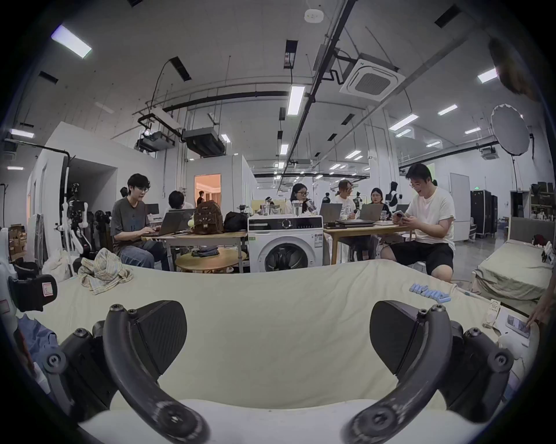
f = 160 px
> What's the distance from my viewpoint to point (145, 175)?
roughly 416.0 centimeters
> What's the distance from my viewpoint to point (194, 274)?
roughly 80.1 centimeters
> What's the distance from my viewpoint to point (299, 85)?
roughly 253.4 centimeters
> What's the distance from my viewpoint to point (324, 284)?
roughly 65.7 centimeters
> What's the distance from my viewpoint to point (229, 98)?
roughly 301.9 centimeters
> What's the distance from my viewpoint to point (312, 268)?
roughly 86.5 centimeters
